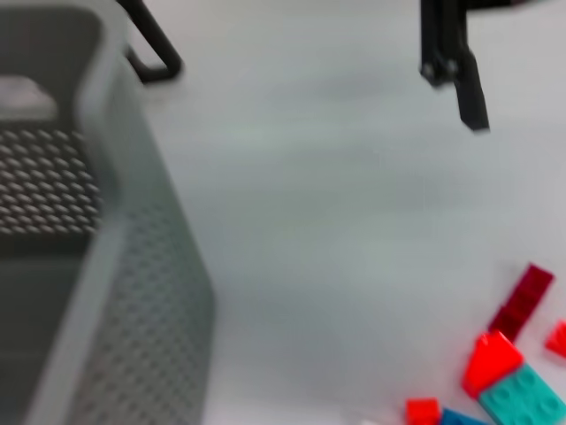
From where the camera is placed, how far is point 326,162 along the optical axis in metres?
0.401

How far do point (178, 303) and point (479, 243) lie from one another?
192 mm

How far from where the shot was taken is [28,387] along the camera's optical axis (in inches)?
12.74

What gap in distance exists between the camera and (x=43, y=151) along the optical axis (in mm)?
296

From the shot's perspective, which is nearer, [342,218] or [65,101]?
[65,101]

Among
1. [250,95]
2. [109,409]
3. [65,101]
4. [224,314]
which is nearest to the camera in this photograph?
[109,409]

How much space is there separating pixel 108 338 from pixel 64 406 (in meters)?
0.038

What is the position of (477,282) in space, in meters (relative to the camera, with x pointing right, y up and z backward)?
(0.118, -0.039, -0.321)

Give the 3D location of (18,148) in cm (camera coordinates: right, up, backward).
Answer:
(-14.1, 3.7, -29.7)

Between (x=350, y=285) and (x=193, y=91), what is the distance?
9.63 inches

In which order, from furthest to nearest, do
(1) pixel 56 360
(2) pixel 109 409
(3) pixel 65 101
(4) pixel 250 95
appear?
(4) pixel 250 95
(3) pixel 65 101
(2) pixel 109 409
(1) pixel 56 360

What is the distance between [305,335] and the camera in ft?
1.041

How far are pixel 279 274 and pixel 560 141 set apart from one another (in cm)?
21.6

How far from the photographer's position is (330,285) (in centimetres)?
33.5

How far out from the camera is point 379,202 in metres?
0.369

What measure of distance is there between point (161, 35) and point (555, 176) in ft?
1.030

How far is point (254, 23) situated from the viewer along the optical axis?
53.3cm

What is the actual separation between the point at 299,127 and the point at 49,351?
0.241 metres

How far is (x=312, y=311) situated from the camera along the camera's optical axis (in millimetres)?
326

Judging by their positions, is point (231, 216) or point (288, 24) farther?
point (288, 24)

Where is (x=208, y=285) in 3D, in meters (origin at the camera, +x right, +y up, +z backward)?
(-0.040, -0.041, -0.313)

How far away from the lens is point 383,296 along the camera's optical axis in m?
0.325

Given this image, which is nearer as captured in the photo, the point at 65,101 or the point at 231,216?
the point at 65,101
